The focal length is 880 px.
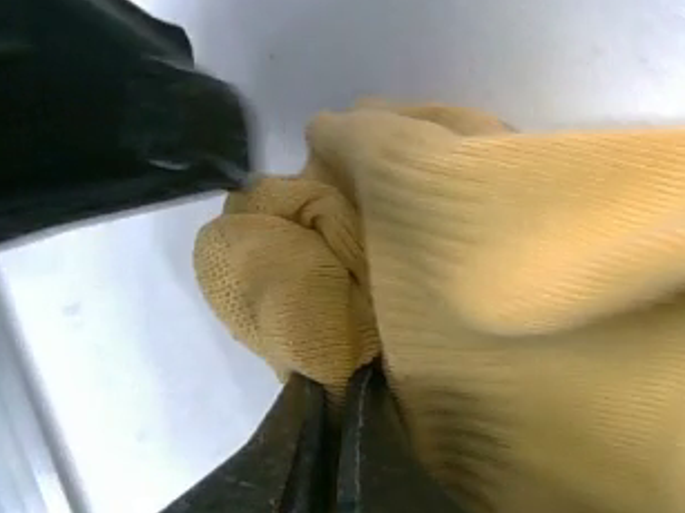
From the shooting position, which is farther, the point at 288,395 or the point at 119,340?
the point at 119,340

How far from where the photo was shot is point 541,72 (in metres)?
0.121

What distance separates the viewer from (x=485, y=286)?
4.42 inches

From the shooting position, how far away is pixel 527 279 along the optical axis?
0.351ft

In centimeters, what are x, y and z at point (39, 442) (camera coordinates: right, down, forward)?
(-10.0, 6.2, 29.1)

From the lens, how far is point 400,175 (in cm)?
12.2

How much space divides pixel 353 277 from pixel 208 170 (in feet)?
0.100

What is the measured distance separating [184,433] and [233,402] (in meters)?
0.027

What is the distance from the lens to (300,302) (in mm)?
135

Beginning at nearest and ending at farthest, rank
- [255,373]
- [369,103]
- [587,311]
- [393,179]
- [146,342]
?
[587,311] → [393,179] → [369,103] → [255,373] → [146,342]

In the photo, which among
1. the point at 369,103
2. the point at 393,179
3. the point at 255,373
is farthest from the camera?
the point at 255,373

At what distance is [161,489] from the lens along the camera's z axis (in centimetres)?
22.6

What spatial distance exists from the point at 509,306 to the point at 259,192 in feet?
0.171

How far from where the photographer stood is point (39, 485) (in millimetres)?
294

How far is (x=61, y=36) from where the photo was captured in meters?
0.110

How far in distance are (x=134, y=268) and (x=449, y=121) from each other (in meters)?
0.121

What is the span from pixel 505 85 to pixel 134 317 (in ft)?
0.446

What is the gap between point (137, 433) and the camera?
0.235 m

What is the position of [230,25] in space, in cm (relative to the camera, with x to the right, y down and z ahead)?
(-2.3, -4.7, 18.1)

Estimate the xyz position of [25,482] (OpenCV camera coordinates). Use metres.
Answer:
(-0.110, 0.079, 0.306)

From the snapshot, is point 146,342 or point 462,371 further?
point 146,342

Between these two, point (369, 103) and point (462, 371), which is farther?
point (369, 103)
